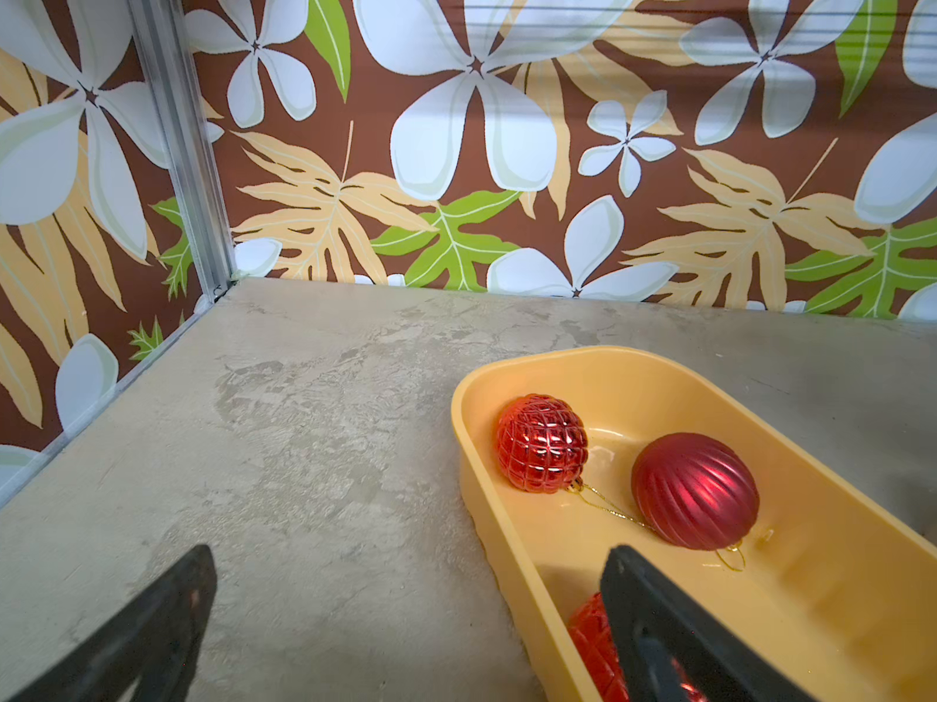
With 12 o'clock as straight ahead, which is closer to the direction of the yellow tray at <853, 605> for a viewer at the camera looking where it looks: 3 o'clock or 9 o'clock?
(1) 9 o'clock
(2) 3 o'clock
(2)
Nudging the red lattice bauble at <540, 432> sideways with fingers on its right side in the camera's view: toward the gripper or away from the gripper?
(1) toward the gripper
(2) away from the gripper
(1)
